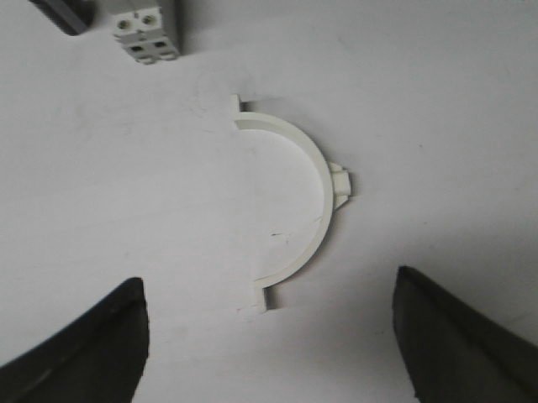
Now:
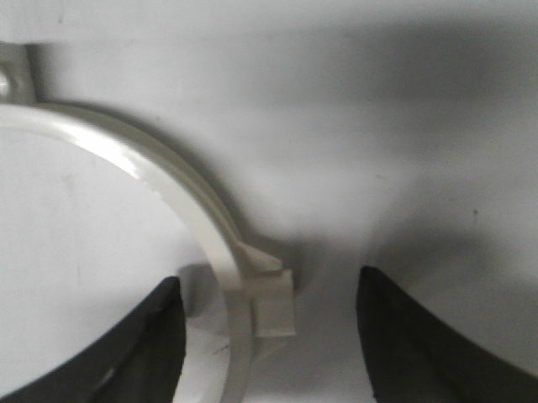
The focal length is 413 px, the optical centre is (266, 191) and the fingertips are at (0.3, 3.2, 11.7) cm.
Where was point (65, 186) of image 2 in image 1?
[252, 152]
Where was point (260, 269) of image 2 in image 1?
[335, 170]
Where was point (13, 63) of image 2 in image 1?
[240, 103]
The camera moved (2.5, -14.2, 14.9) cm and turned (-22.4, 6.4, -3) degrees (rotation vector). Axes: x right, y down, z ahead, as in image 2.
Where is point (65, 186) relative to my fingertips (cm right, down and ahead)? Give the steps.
In image 1: (252, 152)
Lens distortion: small
Corrected for the turn = (252, 152) rotated by (22.4, -6.4, 3) degrees = (207, -30)
Disparity in y = -30 − 186 = -216 px
Pixels from centre = -30 − 191 = -221 px
Depth = (focal length × move down − pixels from centre × move ahead) / disparity = (413 × (-14.2) − (-221) × 14.9) / (-216) = (-5864.6 − (-3292.9)) / (-216) = -2571.7 / (-216) = 11.9 cm
Right of the camera = (x − centre x) × depth / focal length = (65 − 266) × 11.9 / 413 = -5.8 cm
Down from the camera = (y − centre y) × depth / focal length = (186 − 191) × 11.9 / 413 = -0.1 cm
Offset = (right, down, depth) − fingertips = (-5.8, -0.1, 11.9) − (0.3, 3.2, 11.7) = (-6.1, -3.3, 0.2) cm
If I closed now, would that point be between the fingertips? no
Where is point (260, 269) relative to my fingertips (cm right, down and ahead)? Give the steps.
In image 1: (335, 170)
Lens distortion: small
Corrected for the turn = (335, 170) rotated by (22.4, -6.4, 3) degrees = (298, 0)
Disparity in y = 0 − 269 = -269 px
Pixels from centre = 0 − 191 = -191 px
Depth = (focal length × move down − pixels from centre × move ahead) / disparity = (413 × (-14.2) − (-191) × 14.9) / (-269) = (-5864.6 − (-2845.9)) / (-269) = -3018.7 / (-269) = 11.2 cm
Right of the camera = (x − centre x) × depth / focal length = (260 − 266) × 11.2 / 413 = -0.2 cm
Down from the camera = (y − centre y) × depth / focal length = (269 − 191) × 11.2 / 413 = 2.1 cm
Offset = (right, down, depth) − fingertips = (-0.2, 2.1, 11.2) − (0.3, 3.2, 11.7) = (-0.5, -1.1, -0.5) cm
If I closed now, would that point be between the fingertips? maybe
